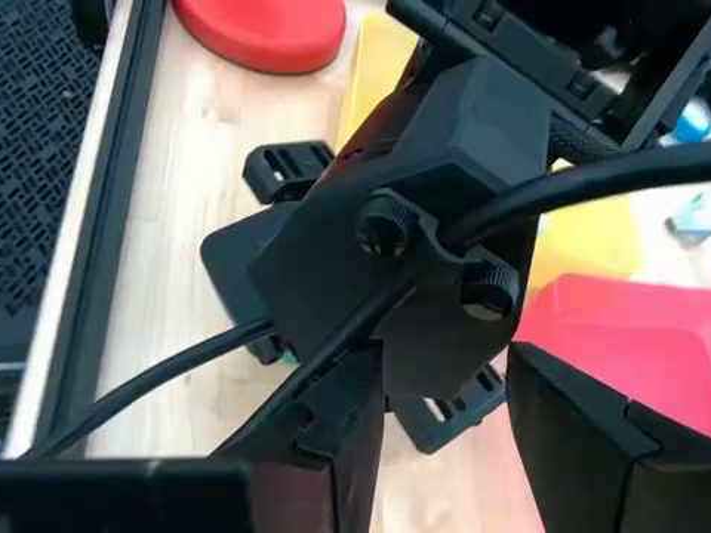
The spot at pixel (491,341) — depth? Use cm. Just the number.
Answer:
10.6
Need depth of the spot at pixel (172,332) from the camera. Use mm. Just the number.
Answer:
286
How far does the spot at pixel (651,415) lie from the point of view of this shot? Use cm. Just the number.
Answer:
6.6
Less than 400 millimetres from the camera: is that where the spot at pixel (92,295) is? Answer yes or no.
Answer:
yes
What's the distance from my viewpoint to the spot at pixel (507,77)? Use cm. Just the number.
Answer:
11.6
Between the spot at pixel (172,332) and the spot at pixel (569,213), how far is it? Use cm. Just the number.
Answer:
35.9
